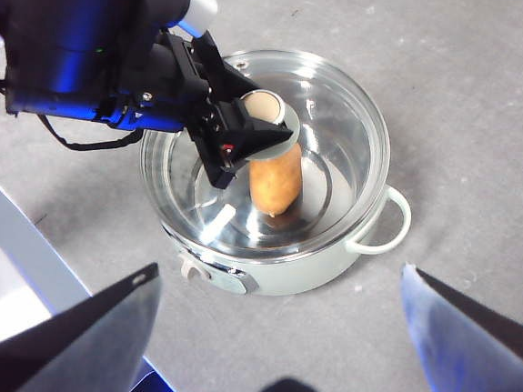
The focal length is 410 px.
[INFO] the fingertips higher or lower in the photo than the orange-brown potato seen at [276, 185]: lower
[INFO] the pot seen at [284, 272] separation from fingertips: 24.7 cm
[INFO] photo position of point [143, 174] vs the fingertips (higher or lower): higher
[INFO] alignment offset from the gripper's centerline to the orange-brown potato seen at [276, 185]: 0.4 cm left and 7.3 cm down
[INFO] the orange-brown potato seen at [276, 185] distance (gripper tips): 29.4 cm
